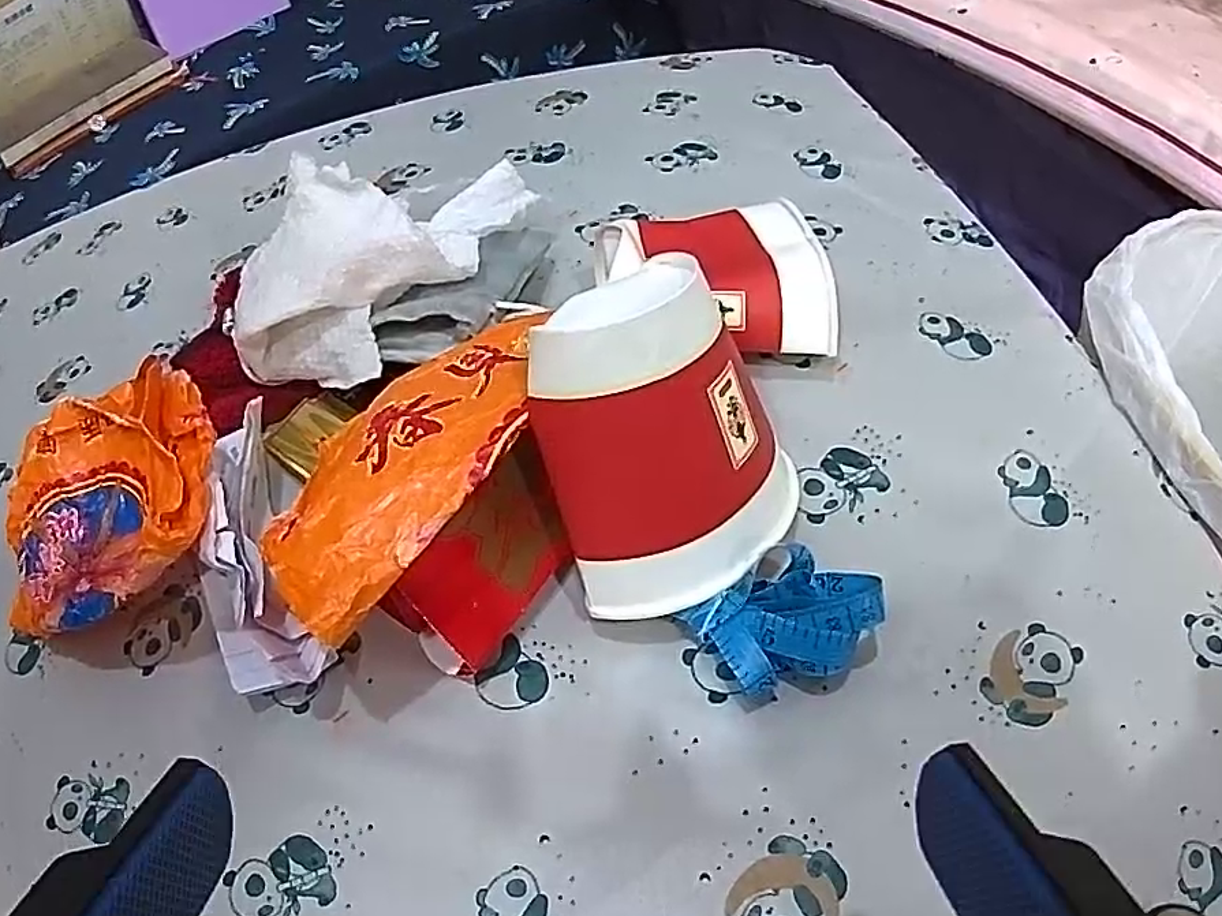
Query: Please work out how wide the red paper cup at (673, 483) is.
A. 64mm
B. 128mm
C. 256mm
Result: A
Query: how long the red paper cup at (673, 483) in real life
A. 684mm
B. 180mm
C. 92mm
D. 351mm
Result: C
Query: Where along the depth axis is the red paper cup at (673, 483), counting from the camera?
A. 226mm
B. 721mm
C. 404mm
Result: A
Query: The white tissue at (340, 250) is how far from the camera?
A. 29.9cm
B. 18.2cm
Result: A
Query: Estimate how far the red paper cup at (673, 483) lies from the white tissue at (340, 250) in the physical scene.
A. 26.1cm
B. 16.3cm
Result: B
